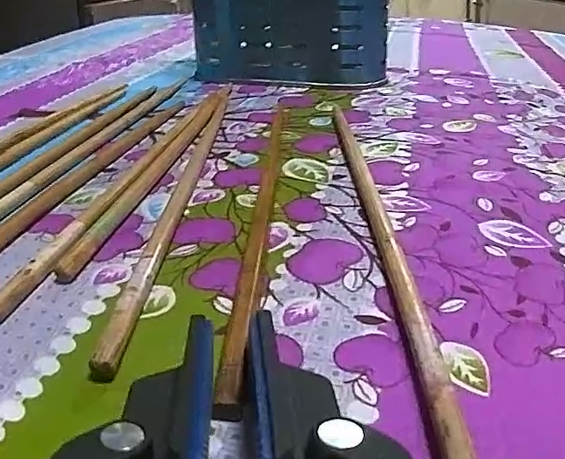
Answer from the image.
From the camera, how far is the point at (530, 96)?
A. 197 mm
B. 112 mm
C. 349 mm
C
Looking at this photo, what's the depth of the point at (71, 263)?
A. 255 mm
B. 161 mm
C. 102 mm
B
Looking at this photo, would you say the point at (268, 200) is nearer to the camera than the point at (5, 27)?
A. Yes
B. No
A
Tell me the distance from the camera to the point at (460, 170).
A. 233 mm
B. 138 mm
A
